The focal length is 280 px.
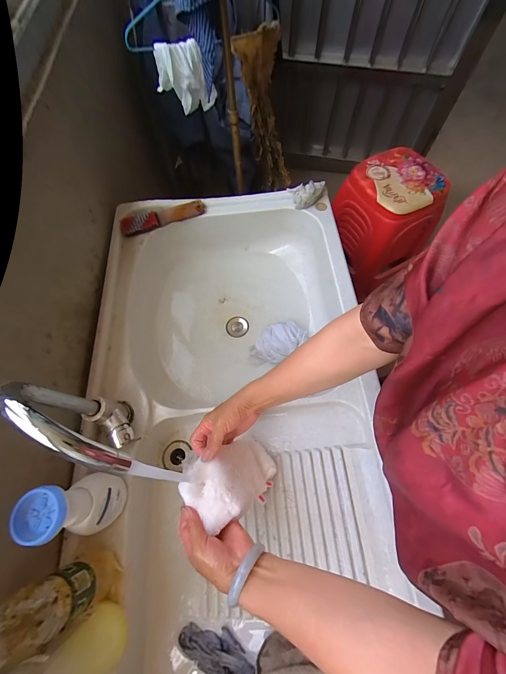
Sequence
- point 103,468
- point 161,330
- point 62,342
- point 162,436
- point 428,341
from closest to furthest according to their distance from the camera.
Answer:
point 428,341, point 103,468, point 62,342, point 162,436, point 161,330

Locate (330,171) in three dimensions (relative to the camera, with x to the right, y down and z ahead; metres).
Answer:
(0.551, -1.173, 2.001)

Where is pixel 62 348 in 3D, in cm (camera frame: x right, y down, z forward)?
(-34.6, 2.1, 51.4)

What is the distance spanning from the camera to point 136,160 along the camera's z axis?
105.3 centimetres

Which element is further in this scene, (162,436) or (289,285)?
(289,285)

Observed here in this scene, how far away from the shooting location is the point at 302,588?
0.310 m

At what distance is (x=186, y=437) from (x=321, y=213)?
66.0 cm

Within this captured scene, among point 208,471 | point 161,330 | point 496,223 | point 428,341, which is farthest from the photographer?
point 161,330

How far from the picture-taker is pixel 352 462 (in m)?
0.540

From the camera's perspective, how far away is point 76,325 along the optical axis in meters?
0.564

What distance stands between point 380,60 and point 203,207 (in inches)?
57.17

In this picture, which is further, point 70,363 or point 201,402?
point 201,402

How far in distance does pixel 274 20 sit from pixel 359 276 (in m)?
0.854

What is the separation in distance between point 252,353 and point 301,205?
421mm

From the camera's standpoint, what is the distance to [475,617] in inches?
7.99

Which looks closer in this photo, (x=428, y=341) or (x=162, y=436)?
(x=428, y=341)

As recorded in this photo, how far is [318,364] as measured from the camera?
0.399 meters

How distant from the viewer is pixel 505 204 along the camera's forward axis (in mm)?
170

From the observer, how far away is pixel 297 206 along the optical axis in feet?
2.501

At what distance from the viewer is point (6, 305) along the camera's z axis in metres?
0.416

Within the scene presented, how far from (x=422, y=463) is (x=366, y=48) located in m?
2.062

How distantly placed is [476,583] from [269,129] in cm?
115.0

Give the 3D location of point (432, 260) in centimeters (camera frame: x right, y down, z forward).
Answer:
(15.0, -6.4, 23.6)
